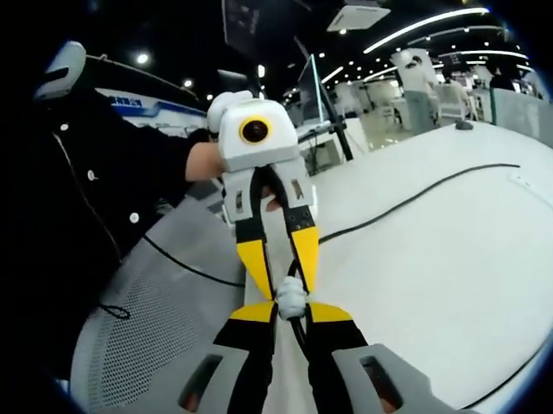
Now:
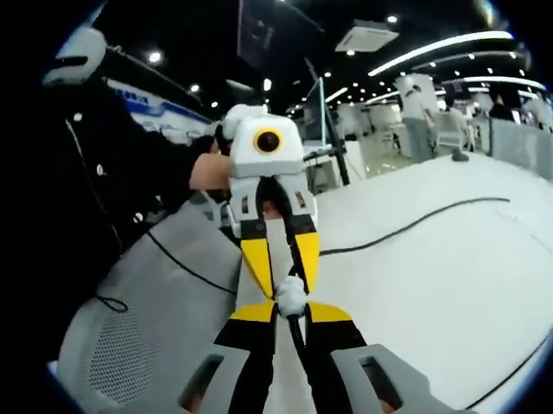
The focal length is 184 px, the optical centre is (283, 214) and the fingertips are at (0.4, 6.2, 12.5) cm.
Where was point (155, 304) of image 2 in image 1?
[160, 308]
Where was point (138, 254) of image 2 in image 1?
[138, 260]
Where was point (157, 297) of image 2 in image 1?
[161, 300]
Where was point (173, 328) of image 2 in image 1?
[180, 330]
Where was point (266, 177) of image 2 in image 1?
[260, 167]
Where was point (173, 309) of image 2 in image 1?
[178, 311]
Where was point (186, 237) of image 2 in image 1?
[187, 235]
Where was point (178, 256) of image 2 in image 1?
[180, 257]
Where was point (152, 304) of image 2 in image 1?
[157, 309]
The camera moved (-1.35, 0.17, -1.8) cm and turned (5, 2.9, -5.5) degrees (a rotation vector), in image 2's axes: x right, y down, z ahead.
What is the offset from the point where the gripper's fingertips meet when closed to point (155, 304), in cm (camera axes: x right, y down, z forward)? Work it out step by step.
Same point in image 1: (160, 308)
Lens distortion: too large to triangulate
Depth ≈ 17.9 cm
Right of the camera ≈ -16.9 cm
Down from the camera ≈ 12.0 cm
Offset = (right, down, depth) − fingertips = (-16.9, 12.0, 17.9) − (0.4, 6.2, 12.5) = (-17.3, 5.8, 5.4) cm
Between the fingers? no
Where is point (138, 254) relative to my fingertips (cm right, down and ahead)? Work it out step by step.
Same point in image 1: (138, 260)
Lens distortion: too large to triangulate
Depth ≈ 21.0 cm
Right of the camera ≈ -21.9 cm
Down from the camera ≈ 6.2 cm
Offset = (right, down, depth) − fingertips = (-21.9, 6.2, 21.0) − (0.4, 6.2, 12.5) = (-22.3, 0.0, 8.5) cm
Between the fingers? no
